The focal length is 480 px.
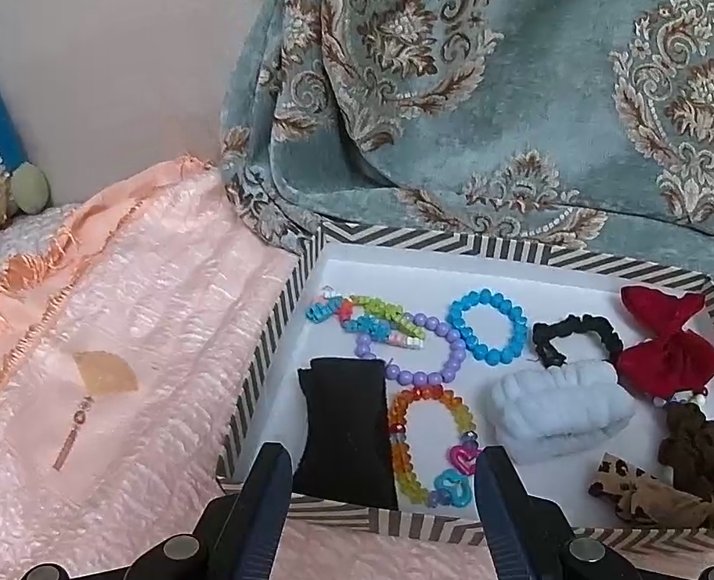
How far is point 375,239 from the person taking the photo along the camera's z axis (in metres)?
0.382

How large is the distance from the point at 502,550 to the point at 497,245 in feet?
0.991

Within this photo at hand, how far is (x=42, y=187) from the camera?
1.998 feet

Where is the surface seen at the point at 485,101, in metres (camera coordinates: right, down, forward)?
(0.115, -0.177, 0.412)

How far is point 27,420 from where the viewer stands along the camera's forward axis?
0.929ft

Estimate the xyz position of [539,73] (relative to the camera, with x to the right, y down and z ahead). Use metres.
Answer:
(0.162, -0.204, 0.390)

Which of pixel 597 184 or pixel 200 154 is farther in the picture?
pixel 200 154

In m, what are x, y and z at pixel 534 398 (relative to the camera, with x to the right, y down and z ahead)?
(0.097, 0.058, 0.247)

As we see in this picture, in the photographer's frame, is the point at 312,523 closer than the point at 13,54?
Yes

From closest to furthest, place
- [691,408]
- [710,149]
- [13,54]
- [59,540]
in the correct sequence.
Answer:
[59,540] → [691,408] → [710,149] → [13,54]

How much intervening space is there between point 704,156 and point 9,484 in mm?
646

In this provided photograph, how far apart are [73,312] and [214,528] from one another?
0.365 m

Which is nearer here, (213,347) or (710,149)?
(213,347)

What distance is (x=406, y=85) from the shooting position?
0.437 meters

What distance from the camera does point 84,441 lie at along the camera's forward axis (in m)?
0.278

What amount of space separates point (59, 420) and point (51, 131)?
0.484 metres

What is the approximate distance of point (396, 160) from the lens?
0.450 metres

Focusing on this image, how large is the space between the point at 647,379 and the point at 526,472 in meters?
0.110

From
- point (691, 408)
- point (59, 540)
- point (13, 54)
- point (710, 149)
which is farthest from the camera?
point (13, 54)

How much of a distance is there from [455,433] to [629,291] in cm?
18.7

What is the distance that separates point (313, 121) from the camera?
0.428 m

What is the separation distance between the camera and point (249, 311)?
349 millimetres

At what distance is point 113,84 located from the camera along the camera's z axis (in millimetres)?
521
